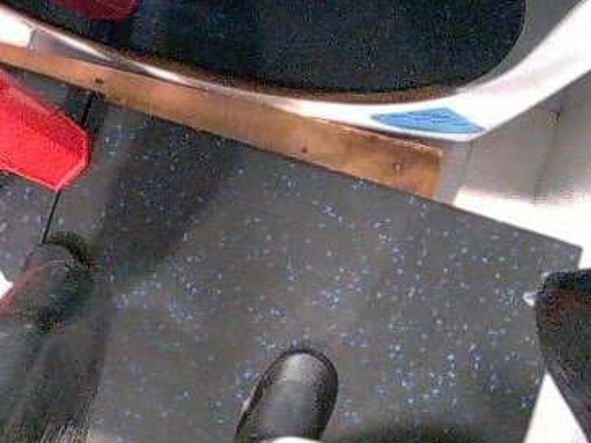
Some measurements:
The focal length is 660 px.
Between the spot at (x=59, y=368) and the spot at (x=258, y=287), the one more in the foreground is the spot at (x=59, y=368).
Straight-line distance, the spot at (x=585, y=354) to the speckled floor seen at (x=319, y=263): 53 cm.
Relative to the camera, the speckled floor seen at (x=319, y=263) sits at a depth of 62 cm.
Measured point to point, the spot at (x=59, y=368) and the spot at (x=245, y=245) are 56 cm apart.
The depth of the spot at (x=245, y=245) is 63 cm.
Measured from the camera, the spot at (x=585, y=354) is 9 cm away.
